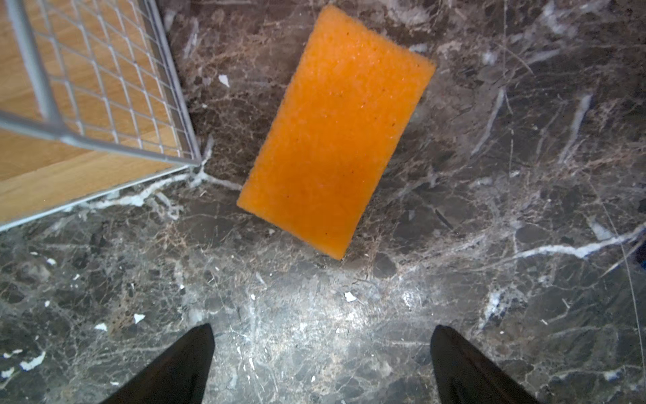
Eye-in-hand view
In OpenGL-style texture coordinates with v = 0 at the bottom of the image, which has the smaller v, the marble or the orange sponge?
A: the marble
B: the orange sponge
A
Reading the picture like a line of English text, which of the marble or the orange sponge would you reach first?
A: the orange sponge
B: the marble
A
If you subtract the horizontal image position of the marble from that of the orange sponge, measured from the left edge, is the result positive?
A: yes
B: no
B
